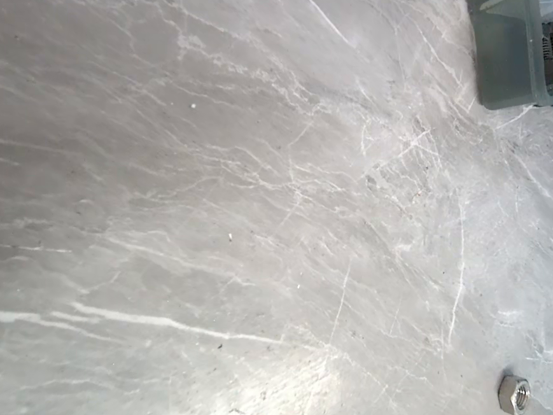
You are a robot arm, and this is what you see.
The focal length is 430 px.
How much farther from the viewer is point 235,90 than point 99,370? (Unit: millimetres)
26 millimeters.

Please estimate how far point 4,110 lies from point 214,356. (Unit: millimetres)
My estimate is 107 millimeters.

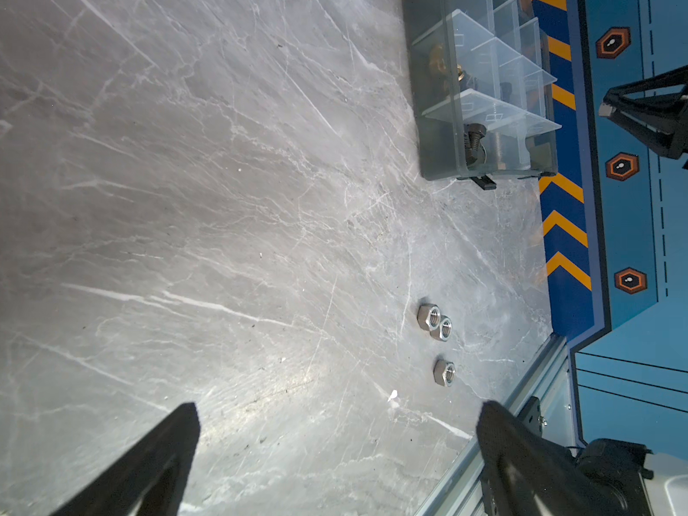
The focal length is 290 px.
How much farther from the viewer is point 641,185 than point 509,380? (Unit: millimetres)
74 millimeters.

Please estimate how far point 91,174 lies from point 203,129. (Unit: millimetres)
My estimate is 59 millimeters.

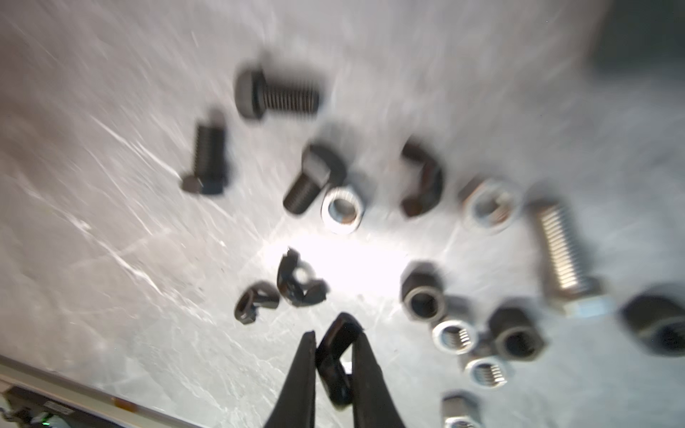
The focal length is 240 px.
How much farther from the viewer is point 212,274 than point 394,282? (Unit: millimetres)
34 millimeters.

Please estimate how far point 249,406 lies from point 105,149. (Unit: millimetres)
My estimate is 233 millimeters.

